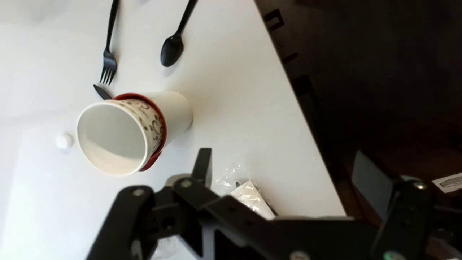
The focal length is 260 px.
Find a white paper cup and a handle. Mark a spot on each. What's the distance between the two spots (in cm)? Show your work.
White paper cup: at (129, 126), depth: about 33.5 cm
Handle: at (109, 28), depth: about 41.1 cm
Gap across the image: about 16.5 cm
Depth gap = 41.1 - 33.5 = 7.6 cm
Total distance = sqrt(gap across the image^2 + depth gap^2) = sqrt(16.5^2 + 7.6^2) = 18.2 cm
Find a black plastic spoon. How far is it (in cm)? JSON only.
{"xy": [172, 47], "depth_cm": 39.1}
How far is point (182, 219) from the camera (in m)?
0.116
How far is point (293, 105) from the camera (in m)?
0.383
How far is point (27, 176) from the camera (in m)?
0.545
